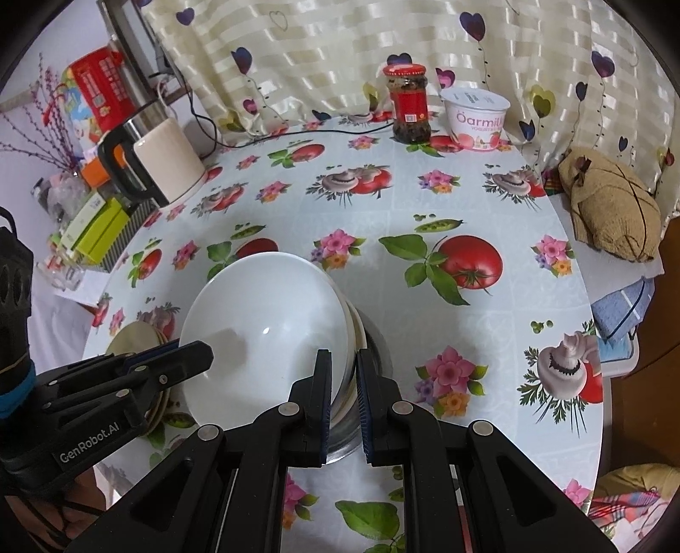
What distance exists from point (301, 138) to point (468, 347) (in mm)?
501

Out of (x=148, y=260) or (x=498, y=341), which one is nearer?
(x=498, y=341)

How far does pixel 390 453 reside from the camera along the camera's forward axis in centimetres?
6.6

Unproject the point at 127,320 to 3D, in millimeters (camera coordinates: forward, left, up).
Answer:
(319, 343, -51)

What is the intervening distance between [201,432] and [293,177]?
0.40m

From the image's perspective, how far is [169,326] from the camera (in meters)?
0.29

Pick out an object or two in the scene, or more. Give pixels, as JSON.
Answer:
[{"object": "metal bowl", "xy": [374, 340]}]

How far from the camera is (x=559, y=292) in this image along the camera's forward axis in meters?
0.19

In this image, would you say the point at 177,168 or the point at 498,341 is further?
the point at 177,168

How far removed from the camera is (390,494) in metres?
0.15

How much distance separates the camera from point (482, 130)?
0.976ft

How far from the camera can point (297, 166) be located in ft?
1.34

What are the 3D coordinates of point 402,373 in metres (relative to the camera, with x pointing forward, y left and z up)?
(0.197, -0.050, -0.067)

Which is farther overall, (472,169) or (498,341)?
(472,169)

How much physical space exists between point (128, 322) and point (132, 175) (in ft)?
1.00

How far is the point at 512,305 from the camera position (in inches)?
7.88

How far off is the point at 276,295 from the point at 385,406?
0.359 feet

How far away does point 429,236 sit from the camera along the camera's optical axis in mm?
263
